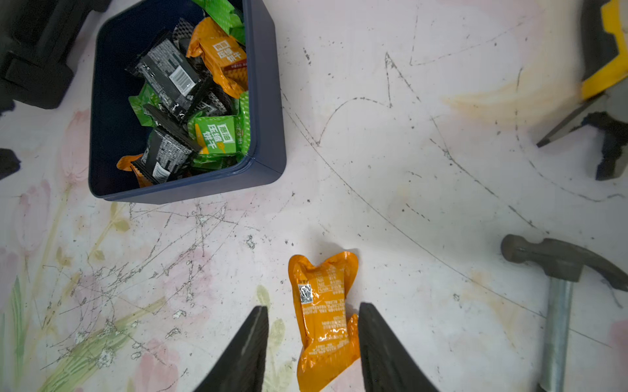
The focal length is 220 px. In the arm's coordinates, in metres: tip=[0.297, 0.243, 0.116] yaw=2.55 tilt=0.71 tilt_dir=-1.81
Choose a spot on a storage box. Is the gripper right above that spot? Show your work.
Storage box: at (267, 118)
Where the gripper would land: (341, 283)
Offset right in the image ≈ -0.058 m
Offset up in the image ≈ 0.126 m
Image right, in the arm's axes = (cos(yaw), sin(yaw)) = (cos(2.55), sin(2.55)) = (-0.830, 0.558)
Image up, in the arm's axes = (-sin(yaw), cos(yaw)) = (-0.558, -0.830)
Move = offset right × image right + offset up × image up = -0.058 × (-0.830, 0.558) + 0.126 × (-0.558, -0.830) = (-0.022, -0.137) m
Target = tip + move = (0.297, 0.243) + (-0.022, -0.137) = (0.275, 0.106) m
Length of the move = √((-0.022)² + (-0.137)²) = 0.139 m
Lined up (within 0.02 m)? 0.139 ≥ 0.02, so no
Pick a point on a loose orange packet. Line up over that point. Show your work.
Loose orange packet: at (322, 305)
Where the gripper would land: (341, 283)
Offset right in the image ≈ -0.014 m
Offset up in the image ≈ -0.015 m
Image right, in the arm's axes = (cos(yaw), sin(yaw)) = (cos(2.55), sin(2.55)) = (-0.830, 0.558)
Image up, in the arm's axes = (-sin(yaw), cos(yaw)) = (-0.558, -0.830)
Move = offset right × image right + offset up × image up = -0.014 × (-0.830, 0.558) + (-0.015) × (-0.558, -0.830) = (0.020, 0.005) m
Target = tip + move = (0.297, 0.243) + (0.020, 0.005) = (0.317, 0.248) m
Length of the move = √(0.020² + 0.005²) = 0.021 m
Already lined up (within 0.02 m)? 0.021 ≥ 0.02, so no
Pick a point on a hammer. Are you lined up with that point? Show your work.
Hammer: at (556, 268)
Where the gripper would land: (341, 283)
Offset right in the image ≈ 0.137 m
Offset up in the image ≈ 0.015 m
Image right, in the arm's axes = (cos(yaw), sin(yaw)) = (cos(2.55), sin(2.55)) = (-0.830, 0.558)
Image up, in the arm's axes = (-sin(yaw), cos(yaw)) = (-0.558, -0.830)
Move = offset right × image right + offset up × image up = 0.137 × (-0.830, 0.558) + 0.015 × (-0.558, -0.830) = (-0.122, 0.064) m
Target = tip + move = (0.297, 0.243) + (-0.122, 0.064) = (0.175, 0.307) m
Length of the move = √((-0.122)² + 0.064²) = 0.138 m
Lined up (within 0.02 m)? 0.138 ≥ 0.02, so no
